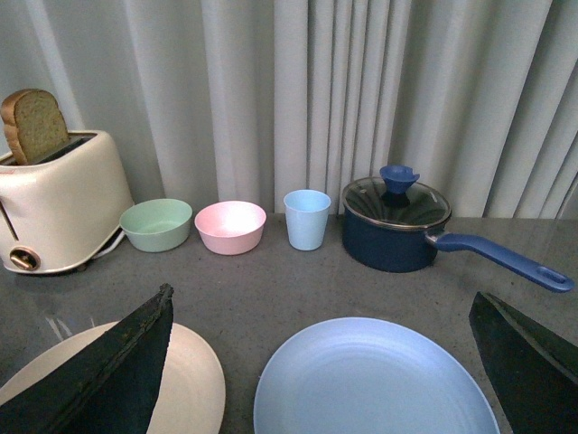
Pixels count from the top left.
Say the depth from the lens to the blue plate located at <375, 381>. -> 38.6 centimeters
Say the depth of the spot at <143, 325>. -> 8.2 centimeters
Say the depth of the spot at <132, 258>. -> 58.4 centimeters
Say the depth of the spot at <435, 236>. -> 52.2 centimeters
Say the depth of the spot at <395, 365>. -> 40.1 centimeters
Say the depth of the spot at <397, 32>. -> 53.2 centimeters
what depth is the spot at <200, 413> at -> 34.2 centimeters
